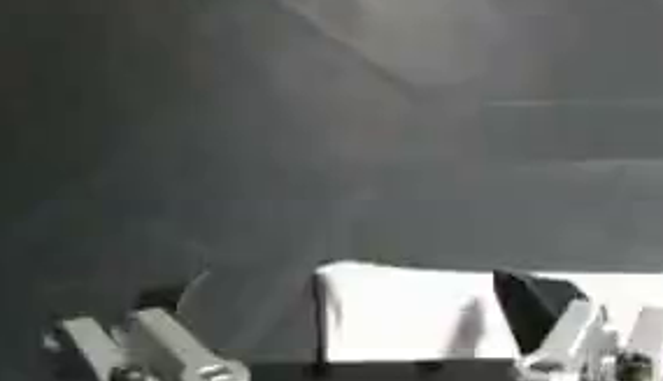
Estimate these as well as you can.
[INFO] closer to viewer the spot at pixel 36,372 vs the spot at pixel 340,263: the spot at pixel 36,372
[INFO] the spot at pixel 431,291 distance from lens: 9.6in
[INFO] the spot at pixel 45,17 vs the spot at pixel 594,282 nearer: the spot at pixel 594,282
